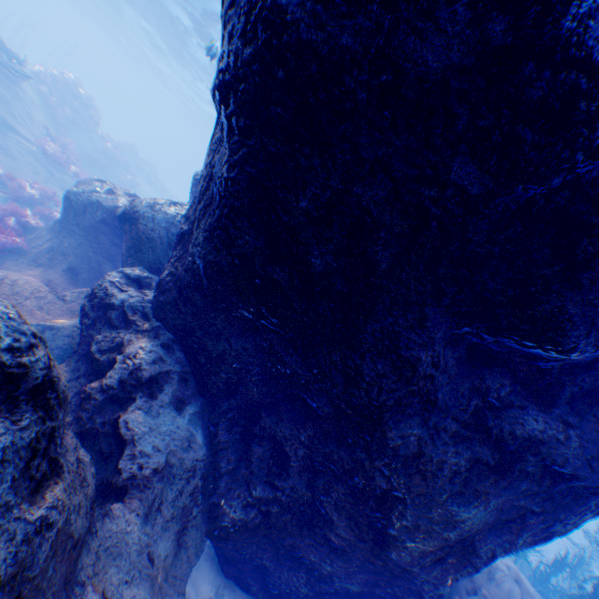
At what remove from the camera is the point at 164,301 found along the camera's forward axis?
393 centimetres

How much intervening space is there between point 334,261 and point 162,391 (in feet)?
8.71

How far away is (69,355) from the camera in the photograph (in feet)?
14.6

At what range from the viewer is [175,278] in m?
3.84

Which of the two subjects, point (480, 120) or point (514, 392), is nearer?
point (480, 120)

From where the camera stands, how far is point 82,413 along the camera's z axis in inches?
127

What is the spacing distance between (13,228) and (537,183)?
1202 centimetres

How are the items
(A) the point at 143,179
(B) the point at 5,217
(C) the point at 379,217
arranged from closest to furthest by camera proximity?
(C) the point at 379,217 < (B) the point at 5,217 < (A) the point at 143,179

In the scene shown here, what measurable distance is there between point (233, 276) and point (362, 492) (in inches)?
105

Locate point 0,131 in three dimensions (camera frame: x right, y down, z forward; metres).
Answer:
(-13.14, -7.38, 13.16)

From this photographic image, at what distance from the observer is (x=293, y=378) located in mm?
3527

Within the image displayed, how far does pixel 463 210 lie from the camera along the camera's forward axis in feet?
7.02

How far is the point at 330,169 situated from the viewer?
2.30 meters

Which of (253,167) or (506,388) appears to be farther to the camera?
(506,388)

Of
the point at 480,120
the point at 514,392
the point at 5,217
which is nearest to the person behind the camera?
the point at 480,120

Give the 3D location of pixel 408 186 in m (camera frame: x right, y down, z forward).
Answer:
(0.79, -0.82, 2.18)

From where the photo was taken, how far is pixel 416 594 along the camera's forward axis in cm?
396

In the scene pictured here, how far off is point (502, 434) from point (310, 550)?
2.96 meters

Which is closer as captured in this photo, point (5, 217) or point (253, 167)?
point (253, 167)

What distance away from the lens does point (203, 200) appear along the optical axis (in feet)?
10.3

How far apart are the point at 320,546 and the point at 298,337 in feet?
9.42

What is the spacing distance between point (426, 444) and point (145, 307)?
3.98 metres

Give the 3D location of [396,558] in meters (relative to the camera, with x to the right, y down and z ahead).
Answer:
(1.03, 2.76, 3.19)
